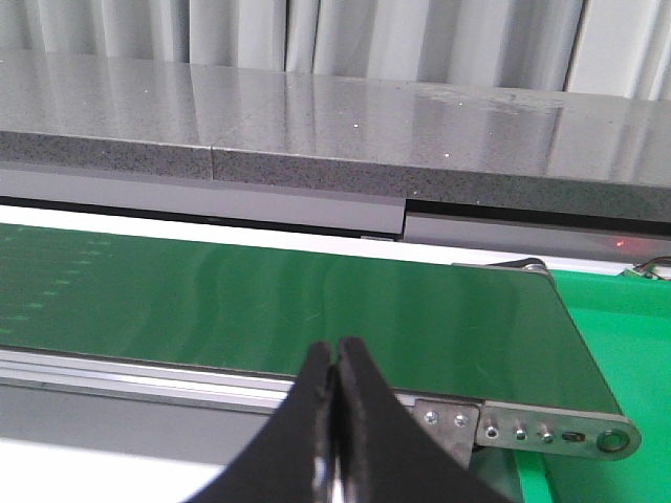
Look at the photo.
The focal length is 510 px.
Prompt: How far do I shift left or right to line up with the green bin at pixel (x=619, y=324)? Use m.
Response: 0.253 m right to line up with the green bin at pixel (x=619, y=324).

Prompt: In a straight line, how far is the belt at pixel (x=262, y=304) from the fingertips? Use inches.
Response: I estimate 9.2 in.

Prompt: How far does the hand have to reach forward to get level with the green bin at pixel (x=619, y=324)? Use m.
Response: 0.317 m in the pointing direction.

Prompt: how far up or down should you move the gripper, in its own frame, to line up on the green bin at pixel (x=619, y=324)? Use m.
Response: The TCP, moving up or down in the gripper's frame to center on the green bin at pixel (x=619, y=324), needs to go 0.165 m down.

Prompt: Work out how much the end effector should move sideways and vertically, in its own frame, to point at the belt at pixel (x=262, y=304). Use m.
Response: To line the gripper up with the belt at pixel (x=262, y=304) in its own frame, it should move 0.051 m left and 0.091 m down.

